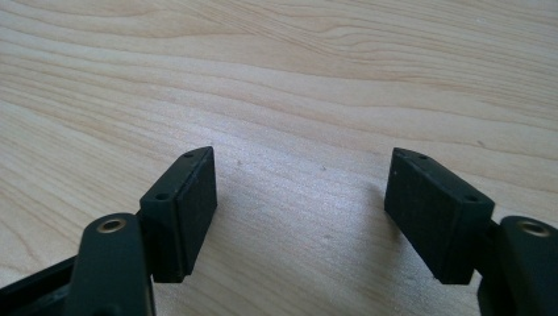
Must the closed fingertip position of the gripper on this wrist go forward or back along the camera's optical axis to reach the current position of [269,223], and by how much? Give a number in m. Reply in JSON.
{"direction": "forward", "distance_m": 0.029}

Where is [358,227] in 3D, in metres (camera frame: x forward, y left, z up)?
(0.139, -0.039, -0.033)

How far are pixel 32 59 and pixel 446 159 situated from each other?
27.7 centimetres

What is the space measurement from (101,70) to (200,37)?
0.070m

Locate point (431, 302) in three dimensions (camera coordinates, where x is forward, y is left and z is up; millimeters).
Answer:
(123, -67, -62)

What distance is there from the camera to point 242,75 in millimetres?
185

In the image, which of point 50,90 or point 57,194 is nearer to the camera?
point 57,194

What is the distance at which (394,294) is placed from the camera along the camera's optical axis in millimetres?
125

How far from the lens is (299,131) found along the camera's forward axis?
0.540 ft

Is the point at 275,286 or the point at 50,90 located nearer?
the point at 275,286

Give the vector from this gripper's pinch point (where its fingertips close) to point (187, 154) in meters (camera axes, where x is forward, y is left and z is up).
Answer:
(-0.008, 0.042, 0.010)

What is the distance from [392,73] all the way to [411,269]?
11.9 centimetres

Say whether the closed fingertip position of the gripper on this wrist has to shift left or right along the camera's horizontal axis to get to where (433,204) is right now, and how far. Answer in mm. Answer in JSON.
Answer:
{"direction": "right", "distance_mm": 36}

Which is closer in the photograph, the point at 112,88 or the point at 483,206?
the point at 483,206

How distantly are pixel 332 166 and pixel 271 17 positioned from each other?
0.415 feet

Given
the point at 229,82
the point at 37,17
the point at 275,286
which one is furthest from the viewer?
the point at 37,17

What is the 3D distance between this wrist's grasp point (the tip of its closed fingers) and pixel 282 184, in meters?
0.038

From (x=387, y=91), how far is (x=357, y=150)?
48mm

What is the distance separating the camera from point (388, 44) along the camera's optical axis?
0.195m

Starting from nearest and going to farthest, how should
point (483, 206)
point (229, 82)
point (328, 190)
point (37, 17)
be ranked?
point (483, 206) → point (328, 190) → point (229, 82) → point (37, 17)

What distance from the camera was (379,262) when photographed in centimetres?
13.1

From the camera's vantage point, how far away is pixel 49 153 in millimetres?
163

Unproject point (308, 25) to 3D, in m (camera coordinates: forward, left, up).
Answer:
(0.206, -0.022, 0.096)

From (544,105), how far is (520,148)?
3.7cm

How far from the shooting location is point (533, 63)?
18.4cm

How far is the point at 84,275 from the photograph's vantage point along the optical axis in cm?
5.4

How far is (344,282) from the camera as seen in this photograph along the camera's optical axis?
128mm
